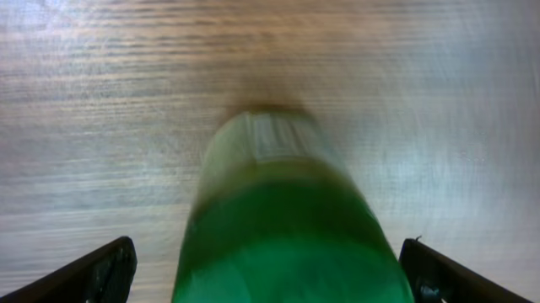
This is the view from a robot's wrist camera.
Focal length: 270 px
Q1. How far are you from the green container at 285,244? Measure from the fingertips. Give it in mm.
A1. 36

